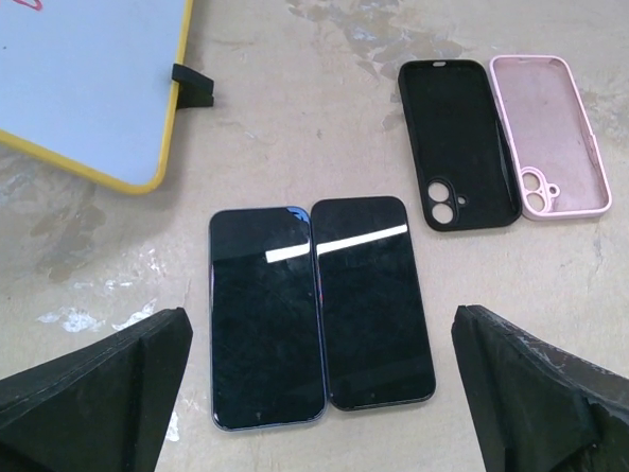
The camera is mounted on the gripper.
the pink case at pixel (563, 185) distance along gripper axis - 7.7 inches
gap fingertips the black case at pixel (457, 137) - 10.3 inches
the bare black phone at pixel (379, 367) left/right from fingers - 1.1 inches to the right
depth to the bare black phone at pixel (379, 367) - 11.7 inches
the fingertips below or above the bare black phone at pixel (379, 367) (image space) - above
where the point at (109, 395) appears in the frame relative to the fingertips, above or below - below
